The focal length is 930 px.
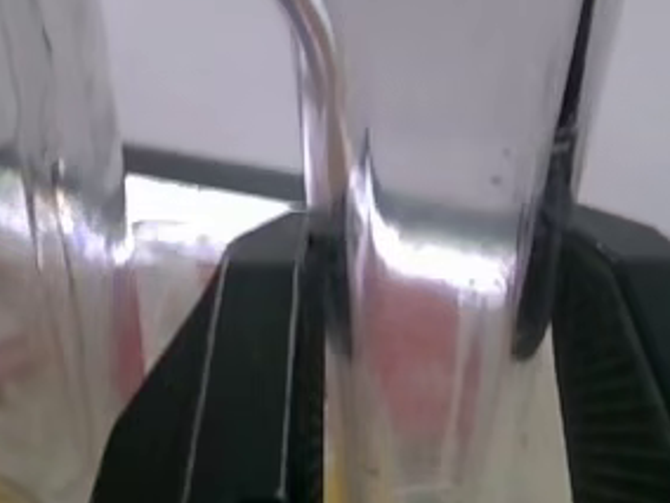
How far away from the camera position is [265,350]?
71mm

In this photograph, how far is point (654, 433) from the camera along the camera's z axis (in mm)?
68

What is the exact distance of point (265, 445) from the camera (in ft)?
0.214

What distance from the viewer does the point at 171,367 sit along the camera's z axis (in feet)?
0.234

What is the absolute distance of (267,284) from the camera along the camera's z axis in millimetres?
78

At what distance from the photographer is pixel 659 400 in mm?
68

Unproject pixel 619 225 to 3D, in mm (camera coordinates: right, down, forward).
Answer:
(26, -2, 89)

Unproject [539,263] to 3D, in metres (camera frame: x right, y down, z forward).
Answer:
(0.019, 0.001, 0.088)

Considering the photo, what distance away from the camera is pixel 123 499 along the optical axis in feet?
0.207

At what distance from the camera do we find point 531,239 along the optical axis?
93mm

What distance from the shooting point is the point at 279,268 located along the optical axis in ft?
0.260

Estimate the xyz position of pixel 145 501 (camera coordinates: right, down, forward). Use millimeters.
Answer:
(-12, 16, 63)
